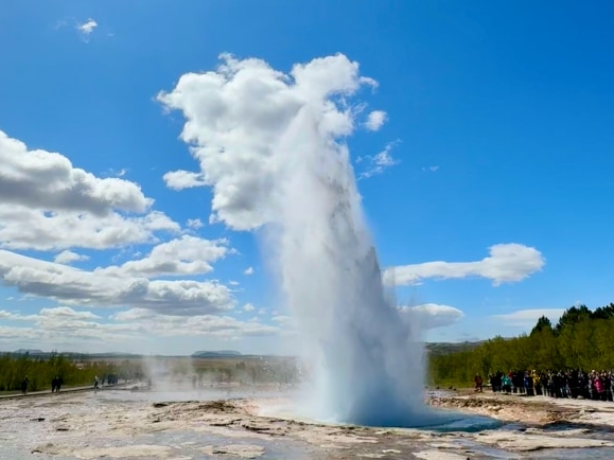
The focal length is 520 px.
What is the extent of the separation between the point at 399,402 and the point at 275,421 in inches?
228

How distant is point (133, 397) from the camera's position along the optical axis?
4042 centimetres

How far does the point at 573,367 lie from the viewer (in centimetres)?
5265

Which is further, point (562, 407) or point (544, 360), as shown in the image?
point (544, 360)

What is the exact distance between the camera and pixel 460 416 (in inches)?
954

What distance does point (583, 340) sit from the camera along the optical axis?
51085 mm

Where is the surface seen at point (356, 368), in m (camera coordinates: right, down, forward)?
(2.23, 6.17, 23.11)

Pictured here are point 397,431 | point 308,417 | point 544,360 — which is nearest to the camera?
point 397,431

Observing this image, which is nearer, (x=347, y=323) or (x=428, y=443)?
(x=428, y=443)

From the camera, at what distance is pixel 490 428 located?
760 inches

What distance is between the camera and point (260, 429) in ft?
60.3

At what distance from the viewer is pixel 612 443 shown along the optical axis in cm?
1460

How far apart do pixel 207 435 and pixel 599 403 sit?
66.9 ft

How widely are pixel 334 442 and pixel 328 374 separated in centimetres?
864

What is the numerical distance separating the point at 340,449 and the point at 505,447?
4645 millimetres

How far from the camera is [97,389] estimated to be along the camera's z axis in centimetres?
5443

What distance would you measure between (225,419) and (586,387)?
21.6 m

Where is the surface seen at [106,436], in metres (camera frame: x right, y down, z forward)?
(-6.62, 6.84, 17.36)

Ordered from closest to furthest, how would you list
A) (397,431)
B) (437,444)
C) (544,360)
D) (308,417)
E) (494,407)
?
(437,444) → (397,431) → (308,417) → (494,407) → (544,360)

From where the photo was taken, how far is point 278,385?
66.9m

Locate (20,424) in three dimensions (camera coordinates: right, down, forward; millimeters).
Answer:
(-11431, 7790, 21037)

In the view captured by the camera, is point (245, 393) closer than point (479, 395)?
No

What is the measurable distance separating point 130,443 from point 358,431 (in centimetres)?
745
